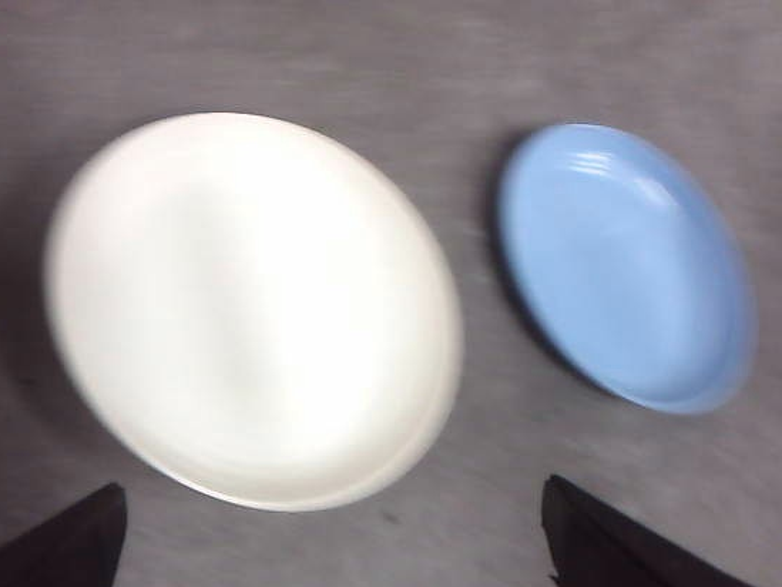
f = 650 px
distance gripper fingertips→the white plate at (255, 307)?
about 22.4 cm
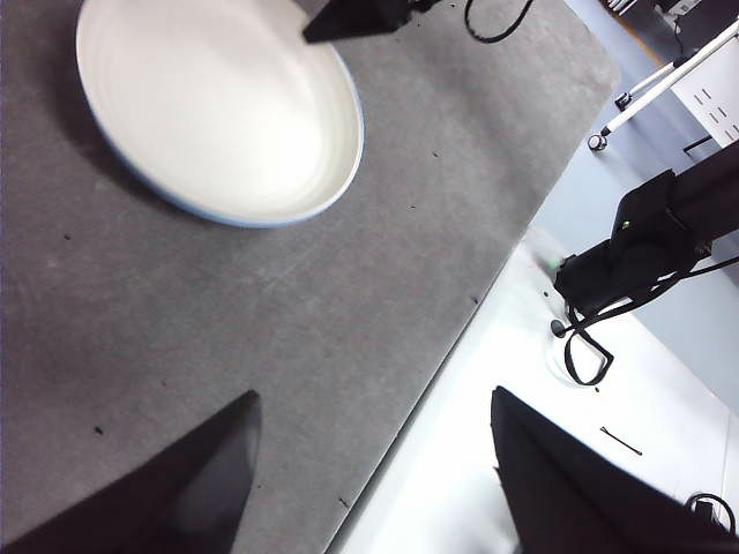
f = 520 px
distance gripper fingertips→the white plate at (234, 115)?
about 36.3 cm
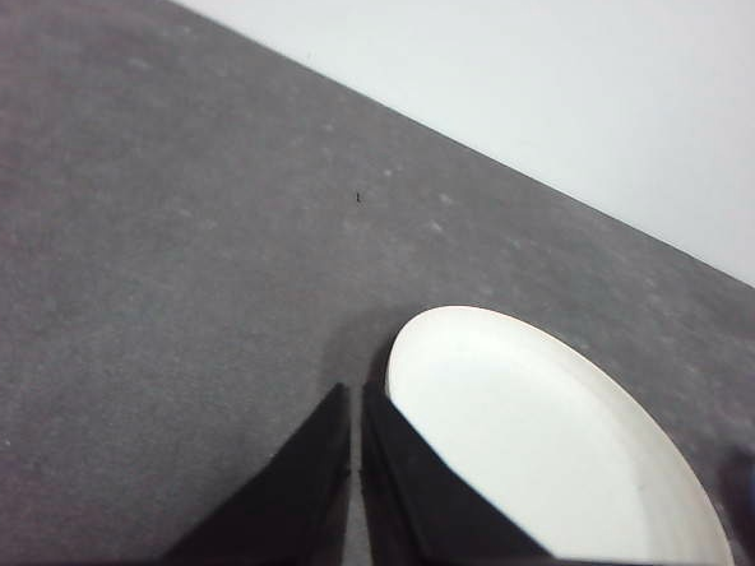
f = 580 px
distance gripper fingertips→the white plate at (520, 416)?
about 25.4 cm
